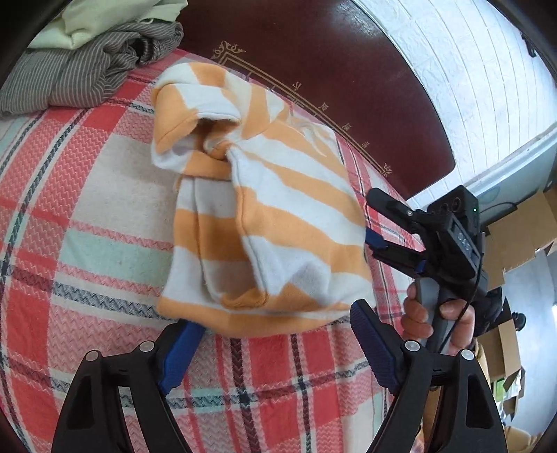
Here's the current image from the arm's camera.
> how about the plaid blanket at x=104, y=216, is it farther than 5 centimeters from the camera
yes
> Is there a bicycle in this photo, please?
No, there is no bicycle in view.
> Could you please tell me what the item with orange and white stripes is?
It is a crumpled piece of striped cloth.
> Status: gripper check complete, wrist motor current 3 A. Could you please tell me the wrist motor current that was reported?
3 A
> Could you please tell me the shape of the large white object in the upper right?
Round, like a dome
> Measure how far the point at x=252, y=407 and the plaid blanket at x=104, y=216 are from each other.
~14.2 centimeters
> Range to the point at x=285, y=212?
~11.1 centimeters
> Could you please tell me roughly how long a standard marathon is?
About 42 kilometres
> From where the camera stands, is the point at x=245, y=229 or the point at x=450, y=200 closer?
the point at x=245, y=229
